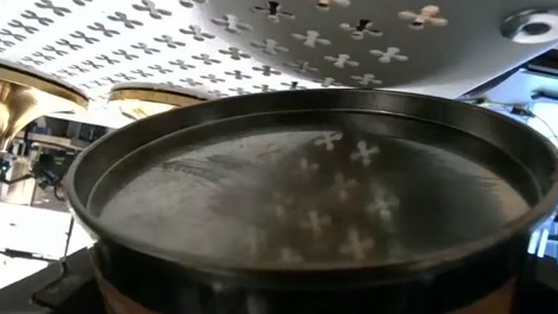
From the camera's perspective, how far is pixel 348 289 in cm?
5.0

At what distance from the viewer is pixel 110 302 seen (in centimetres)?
6.5

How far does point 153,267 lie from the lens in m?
0.05

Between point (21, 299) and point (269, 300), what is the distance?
4.0cm

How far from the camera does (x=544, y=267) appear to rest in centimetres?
7.1

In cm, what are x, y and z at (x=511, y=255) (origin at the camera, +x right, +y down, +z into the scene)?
(3.8, 1.6, 6.2)

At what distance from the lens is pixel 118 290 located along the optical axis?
0.06 metres

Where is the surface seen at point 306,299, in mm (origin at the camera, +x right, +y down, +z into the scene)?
(4, 19, 50)

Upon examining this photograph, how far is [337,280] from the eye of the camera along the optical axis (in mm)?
50

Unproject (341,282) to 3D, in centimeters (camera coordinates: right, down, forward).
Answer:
(0.8, 1.7, 5.0)

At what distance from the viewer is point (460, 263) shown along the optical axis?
5.5cm

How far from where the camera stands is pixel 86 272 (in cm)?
6.9

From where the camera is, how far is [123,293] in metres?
0.06
